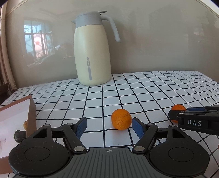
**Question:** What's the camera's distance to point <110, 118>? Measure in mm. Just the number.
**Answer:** 213

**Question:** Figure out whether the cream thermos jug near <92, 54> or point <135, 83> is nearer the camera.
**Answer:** cream thermos jug near <92, 54>

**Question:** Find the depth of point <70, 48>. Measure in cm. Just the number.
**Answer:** 41.8

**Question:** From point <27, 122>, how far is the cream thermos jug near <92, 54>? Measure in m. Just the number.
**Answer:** 0.266

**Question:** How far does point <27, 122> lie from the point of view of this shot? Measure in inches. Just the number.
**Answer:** 5.6

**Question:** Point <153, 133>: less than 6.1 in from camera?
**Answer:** Yep

